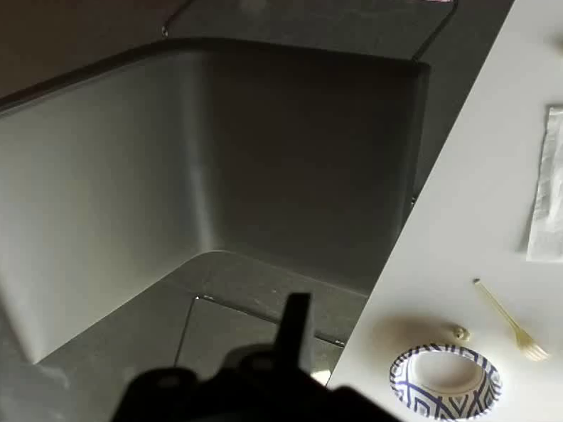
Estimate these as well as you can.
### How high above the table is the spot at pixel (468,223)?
~0.0 centimeters

